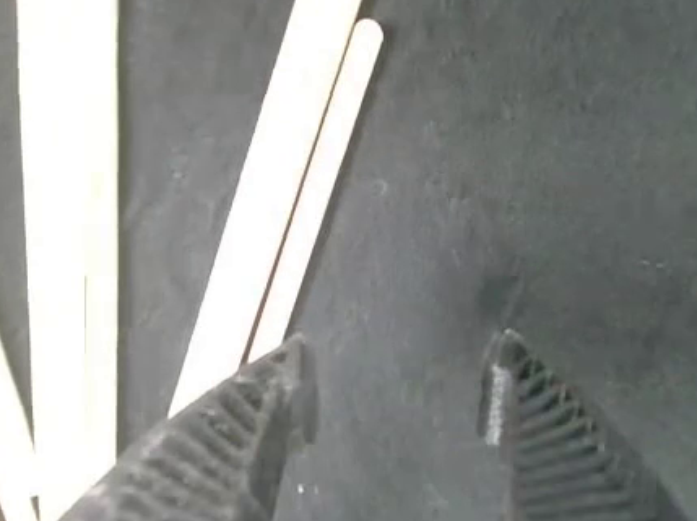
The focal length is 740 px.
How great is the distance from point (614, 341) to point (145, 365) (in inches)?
4.16

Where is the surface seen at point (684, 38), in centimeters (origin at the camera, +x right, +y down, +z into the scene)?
(6.9, -4.6, 15.2)

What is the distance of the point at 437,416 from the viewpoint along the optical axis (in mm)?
168

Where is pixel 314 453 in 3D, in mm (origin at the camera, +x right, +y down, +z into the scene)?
(-8, 45, 171)

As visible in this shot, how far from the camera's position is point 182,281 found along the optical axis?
165 millimetres

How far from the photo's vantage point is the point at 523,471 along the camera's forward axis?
0.315 feet

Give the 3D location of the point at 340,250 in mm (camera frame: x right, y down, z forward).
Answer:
(-2, -2, 162)

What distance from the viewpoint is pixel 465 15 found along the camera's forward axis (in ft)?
0.502

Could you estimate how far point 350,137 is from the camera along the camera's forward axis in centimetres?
15.8

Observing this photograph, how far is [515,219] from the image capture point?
160 mm

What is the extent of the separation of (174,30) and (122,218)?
0.042 meters

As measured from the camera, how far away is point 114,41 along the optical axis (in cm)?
15.6

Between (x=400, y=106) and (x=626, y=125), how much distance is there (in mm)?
48

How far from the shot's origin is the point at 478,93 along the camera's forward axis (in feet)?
0.510

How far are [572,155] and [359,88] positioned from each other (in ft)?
0.156

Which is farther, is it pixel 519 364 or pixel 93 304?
pixel 93 304

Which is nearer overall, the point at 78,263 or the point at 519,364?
the point at 519,364

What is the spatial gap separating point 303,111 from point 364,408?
0.068 metres

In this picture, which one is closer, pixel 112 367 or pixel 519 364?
pixel 519 364

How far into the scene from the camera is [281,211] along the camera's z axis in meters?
0.160

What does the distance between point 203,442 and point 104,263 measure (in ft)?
0.242
